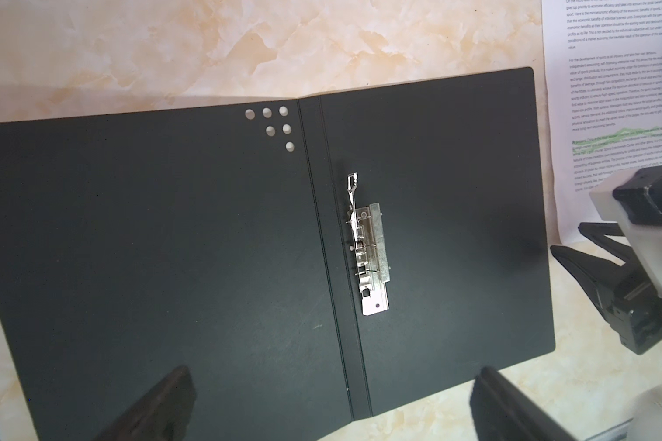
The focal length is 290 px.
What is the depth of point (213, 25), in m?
0.249
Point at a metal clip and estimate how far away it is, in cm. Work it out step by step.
Pixel: (364, 217)
Endpoints: (350, 245), (384, 240)
Apparent size = sqrt((384 - 350)**2 + (245 - 240)**2) = 34 px
Real size ~ 3.5 cm
Distance = focal length * real size / apparent size = 290 * 3.5 / 34 = 29.9 cm
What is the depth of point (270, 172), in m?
0.265
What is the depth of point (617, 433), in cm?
38.3
